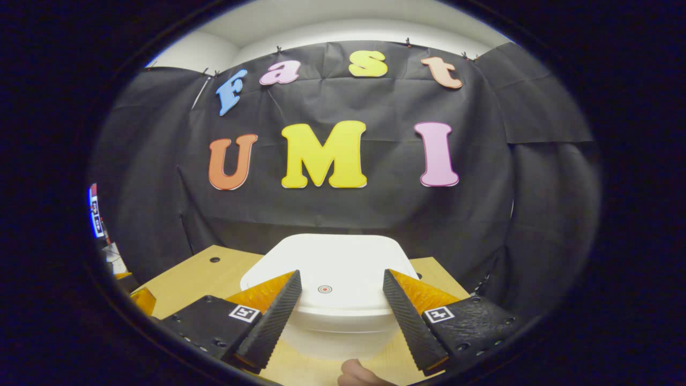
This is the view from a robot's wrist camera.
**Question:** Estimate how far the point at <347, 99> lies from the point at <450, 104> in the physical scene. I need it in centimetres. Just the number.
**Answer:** 48.1

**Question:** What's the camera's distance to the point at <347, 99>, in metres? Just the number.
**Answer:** 0.630

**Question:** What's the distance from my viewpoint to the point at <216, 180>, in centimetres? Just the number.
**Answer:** 69.0

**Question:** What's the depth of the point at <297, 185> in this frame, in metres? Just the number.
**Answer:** 0.689

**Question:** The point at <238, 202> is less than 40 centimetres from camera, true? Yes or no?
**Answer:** No

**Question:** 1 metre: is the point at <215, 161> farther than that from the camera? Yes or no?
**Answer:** No

